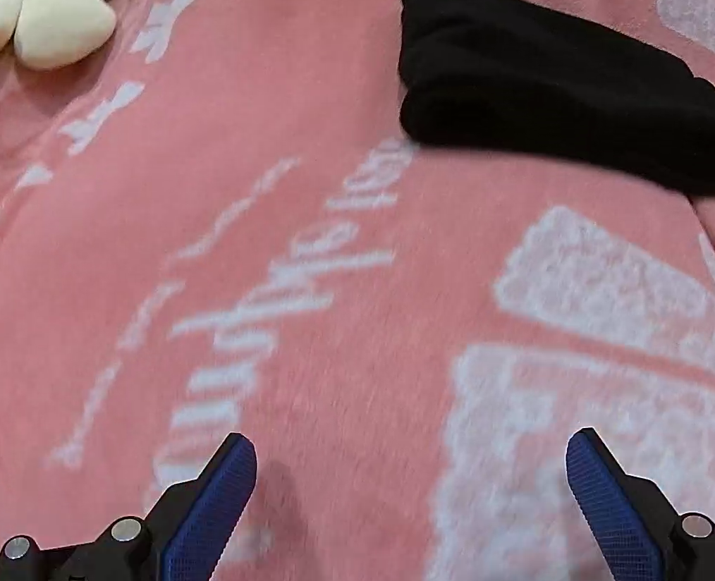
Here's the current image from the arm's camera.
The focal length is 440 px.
Operator: From this vantage point, how far off is pixel (123, 242)? I need it in cm.
Robot: Approximately 21.7 cm
Operator: please estimate depth for pixel (388, 94)
I need it in cm.
Robot: Approximately 31.6 cm
Operator: How far off is pixel (415, 255) from whoever took this picture? I need it in cm.
Robot: Approximately 17.5 cm
Operator: Roughly how far is pixel (606, 83) from pixel (244, 89) in the actual scene? I need it in cm.
Robot: Approximately 29.6 cm
Operator: Estimate the distance that separates pixel (415, 255) and pixel (187, 506). I need it in cm.
Robot: Approximately 12.8 cm
